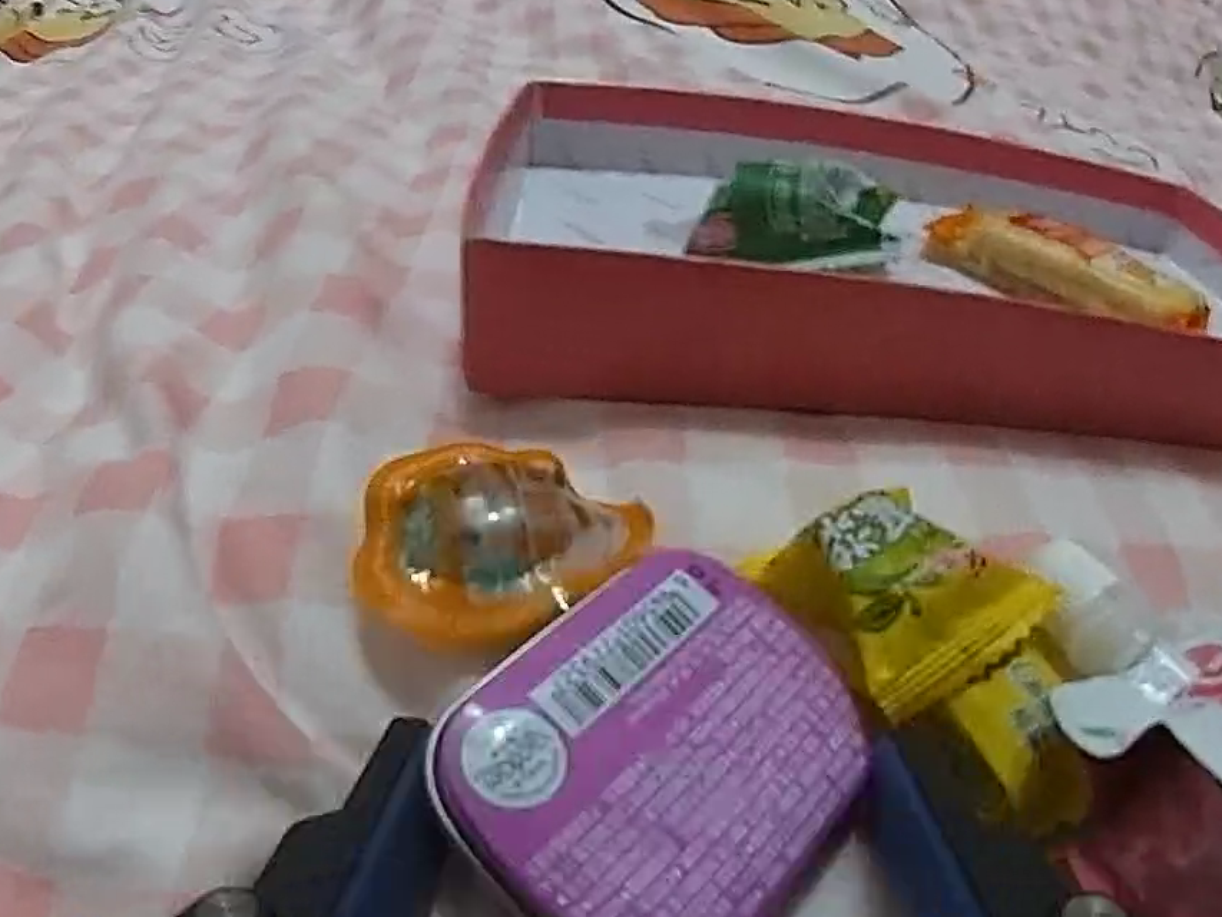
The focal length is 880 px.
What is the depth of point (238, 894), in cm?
7.5
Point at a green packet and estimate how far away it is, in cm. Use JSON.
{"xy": [812, 212], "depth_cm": 20.4}
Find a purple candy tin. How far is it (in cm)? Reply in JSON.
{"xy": [661, 762], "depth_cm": 10.2}
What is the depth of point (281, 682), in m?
0.117
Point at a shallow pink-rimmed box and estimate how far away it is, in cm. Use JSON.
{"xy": [589, 194], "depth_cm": 27.9}
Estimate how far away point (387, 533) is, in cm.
13.1
